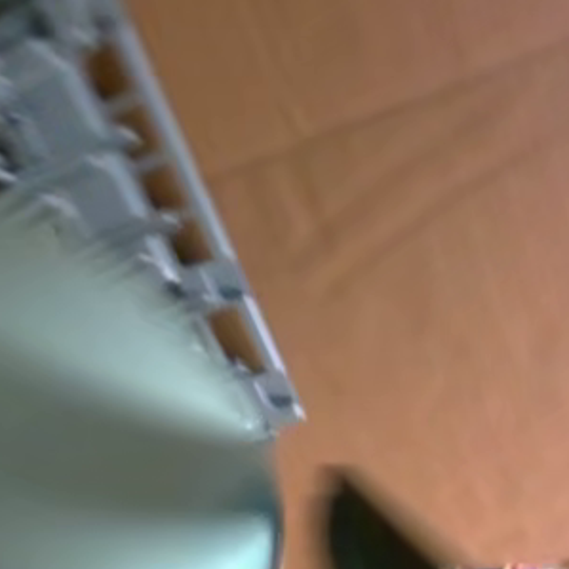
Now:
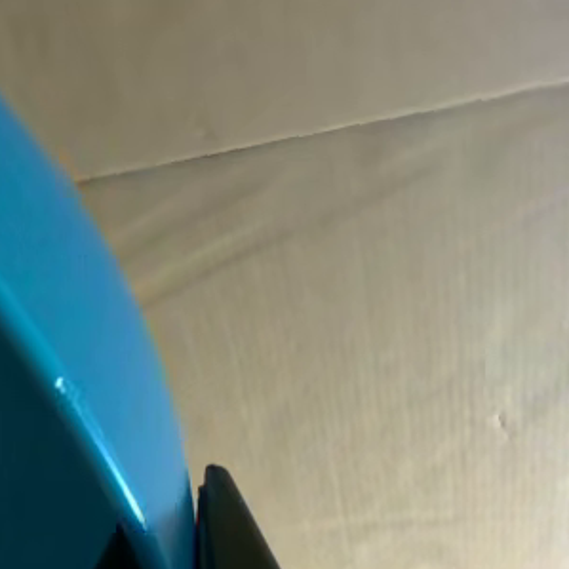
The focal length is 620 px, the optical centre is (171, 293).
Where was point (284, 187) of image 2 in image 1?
[531, 101]
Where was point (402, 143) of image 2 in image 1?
out of view
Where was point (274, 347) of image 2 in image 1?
[533, 265]
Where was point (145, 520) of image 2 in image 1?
moved
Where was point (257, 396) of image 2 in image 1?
[518, 318]
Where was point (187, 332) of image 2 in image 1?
[439, 265]
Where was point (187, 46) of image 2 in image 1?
out of view
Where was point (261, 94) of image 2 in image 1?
[498, 14]
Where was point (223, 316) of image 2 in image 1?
[476, 243]
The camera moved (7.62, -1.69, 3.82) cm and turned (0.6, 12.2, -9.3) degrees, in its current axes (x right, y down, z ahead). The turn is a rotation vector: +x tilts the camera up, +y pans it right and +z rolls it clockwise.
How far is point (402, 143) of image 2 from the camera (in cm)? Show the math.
In image 1: out of view, so can't triangulate
Depth ≈ 32.4 cm
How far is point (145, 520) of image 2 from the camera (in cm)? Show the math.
In image 1: it moved, so can't triangulate
Depth ≈ 6.5 cm
